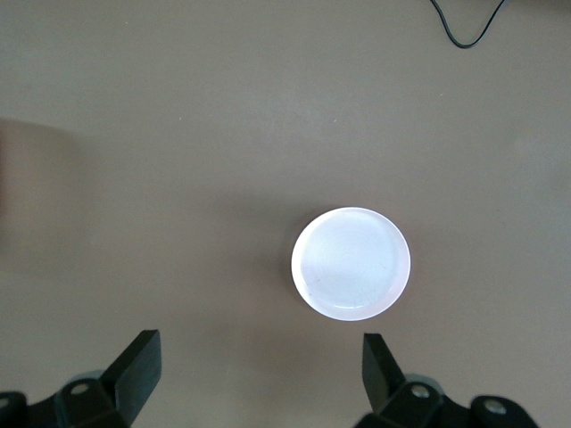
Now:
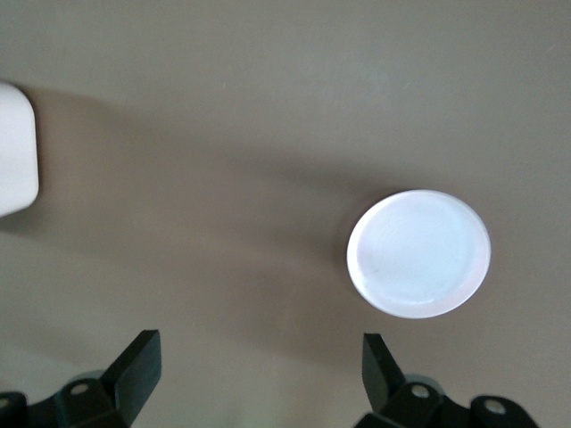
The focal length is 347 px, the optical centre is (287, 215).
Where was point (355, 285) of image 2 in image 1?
[300, 294]
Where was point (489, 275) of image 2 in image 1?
[411, 278]
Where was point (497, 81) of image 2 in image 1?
[405, 118]
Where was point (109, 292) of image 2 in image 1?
[63, 315]
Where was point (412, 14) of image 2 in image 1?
[336, 65]
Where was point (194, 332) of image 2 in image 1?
hidden
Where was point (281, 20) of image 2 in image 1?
[230, 66]
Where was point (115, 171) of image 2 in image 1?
[75, 196]
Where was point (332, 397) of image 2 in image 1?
[284, 404]
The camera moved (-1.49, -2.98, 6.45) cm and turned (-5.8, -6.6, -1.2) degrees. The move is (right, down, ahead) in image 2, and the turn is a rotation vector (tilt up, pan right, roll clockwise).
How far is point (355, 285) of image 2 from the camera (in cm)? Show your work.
In image 1: (300, 294)
Lens distortion: small
Without the rotation = (300, 294) rotated by (5.8, 6.6, 1.2) degrees = (339, 259)
Shift in y = 259 − 285 = -26 px
Pixels from centre = 259 − 215 = 44 px
Depth = (focal length × move down − pixels from centre × move ahead) ÷ shift = (347 × (-2.98) − 44 × 6.45) ÷ (-26) = (-1034.06 − 283.8) ÷ (-26) = -1317.86 ÷ (-26) = 50.7 cm
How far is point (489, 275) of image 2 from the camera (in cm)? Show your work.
In image 1: (411, 278)
Lens distortion: small
Without the rotation = (411, 278) rotated by (5.8, 6.6, 1.2) degrees = (455, 248)
Shift in x = 455 − 489 = -34 px
Pixels from centre = 455 − 287 = 168 px
Depth = (focal length × move right − pixels from centre × move ahead) ÷ shift = (347 × (-1.49) − 168 × 6.45) ÷ (-34) = (-517.03 − 1083.6) ÷ (-34) = -1600.63 ÷ (-34) = 47.1 cm
